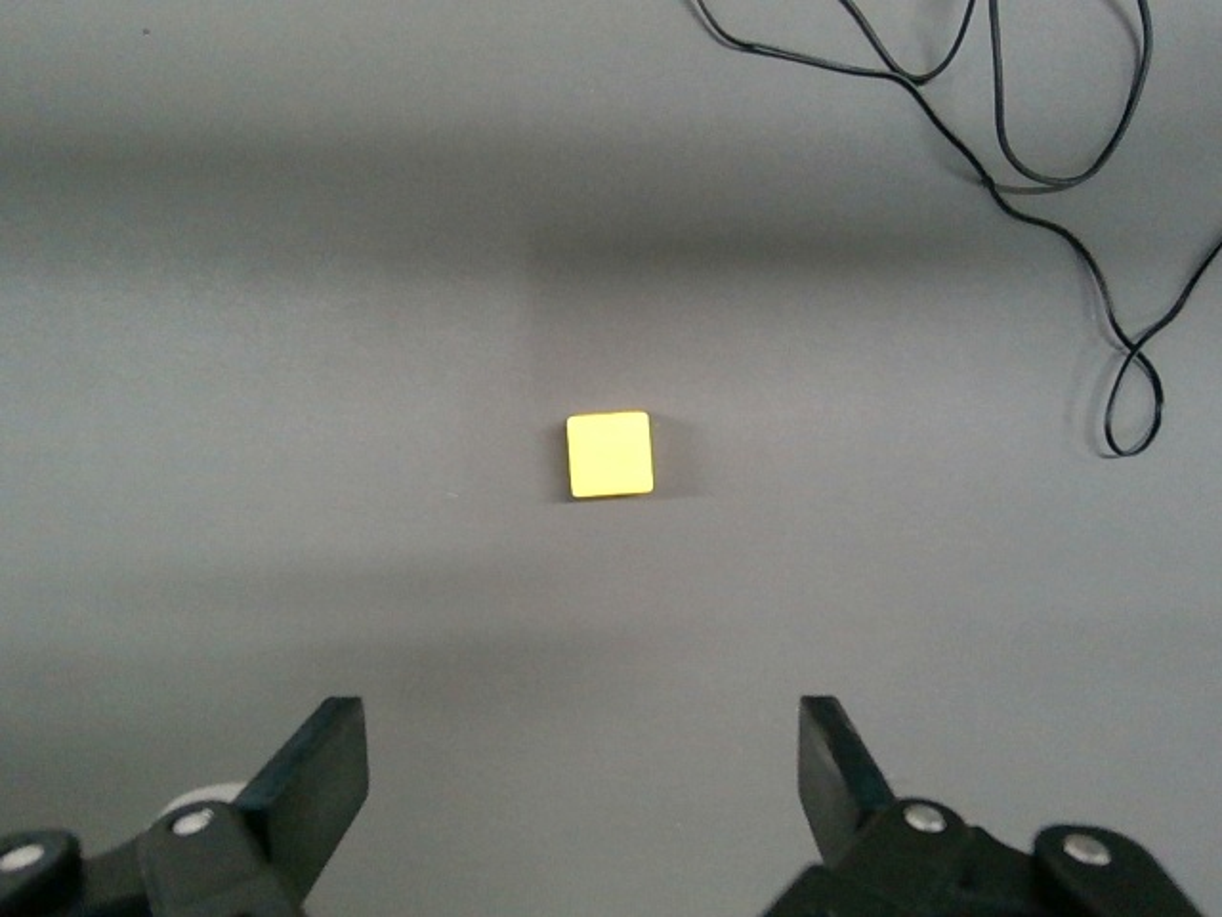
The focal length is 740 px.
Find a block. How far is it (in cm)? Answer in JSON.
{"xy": [608, 444], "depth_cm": 45.7}
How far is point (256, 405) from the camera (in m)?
0.51
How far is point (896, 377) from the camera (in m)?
0.50
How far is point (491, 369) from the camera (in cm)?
50.4
